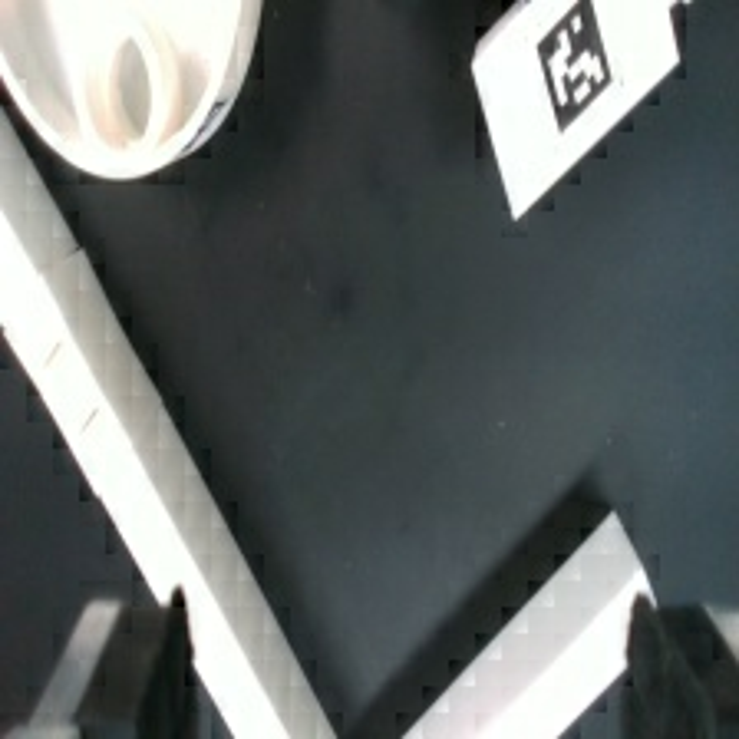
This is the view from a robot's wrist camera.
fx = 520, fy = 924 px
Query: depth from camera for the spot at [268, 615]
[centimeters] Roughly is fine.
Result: 26 centimeters
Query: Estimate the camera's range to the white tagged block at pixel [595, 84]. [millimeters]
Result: 181 millimeters
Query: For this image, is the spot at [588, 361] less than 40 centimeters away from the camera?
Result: yes
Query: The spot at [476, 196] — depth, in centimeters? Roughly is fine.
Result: 22 centimeters
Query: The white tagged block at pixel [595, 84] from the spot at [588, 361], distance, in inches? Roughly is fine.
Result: 3 inches
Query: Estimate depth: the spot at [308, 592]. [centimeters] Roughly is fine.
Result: 26 centimeters
